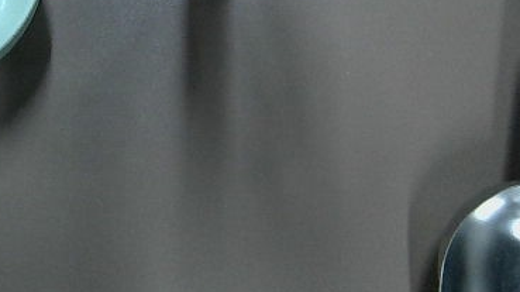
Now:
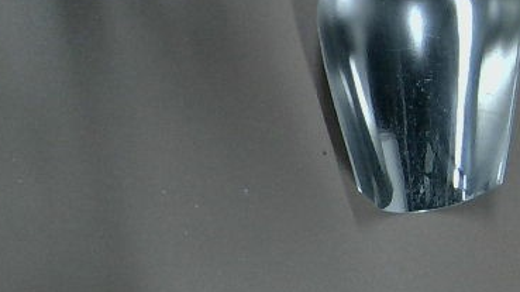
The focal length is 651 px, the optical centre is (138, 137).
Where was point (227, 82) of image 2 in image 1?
[328, 280]
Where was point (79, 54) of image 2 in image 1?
[191, 212]
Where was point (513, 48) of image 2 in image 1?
out of view
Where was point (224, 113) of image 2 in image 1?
out of view
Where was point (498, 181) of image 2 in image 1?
out of view
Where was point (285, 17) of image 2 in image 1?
[398, 232]
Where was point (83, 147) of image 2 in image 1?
out of view
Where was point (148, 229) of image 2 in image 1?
out of view
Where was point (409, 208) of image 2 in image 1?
out of view
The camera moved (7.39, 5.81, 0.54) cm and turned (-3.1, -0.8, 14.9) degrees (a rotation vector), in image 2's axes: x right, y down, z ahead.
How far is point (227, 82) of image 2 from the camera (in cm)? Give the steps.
Match in image 1: (328, 280)
Lens distortion: small
With the camera's turn undone = (328, 280) rotated by (3.1, 0.8, -14.9) degrees = (362, 190)
Disparity in x = 362 - 227 = 135 px
Pixels from centre = 362 - 138 = 224 px
Depth = (focal length * move right - pixels from centre * move ahead) / disparity = (651 * 7.39 - 224 * 0.54) / 135 = (4810.89 - 120.96) / 135 = 4689.93 / 135 = 34.7 cm
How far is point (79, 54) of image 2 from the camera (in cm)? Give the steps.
Match in image 1: (191, 212)
Lens distortion: small
With the camera's turn undone = (191, 212) rotated by (3.1, 0.8, -14.9) degrees = (213, 160)
Disparity in x = 213 - 79 = 134 px
Pixels from centre = 213 - 138 = 75 px
Depth = (focal length * move right - pixels from centre * move ahead) / disparity = (651 * 7.39 - 75 * 0.54) / 134 = (4810.89 - 40.5) / 134 = 4770.39 / 134 = 35.6 cm
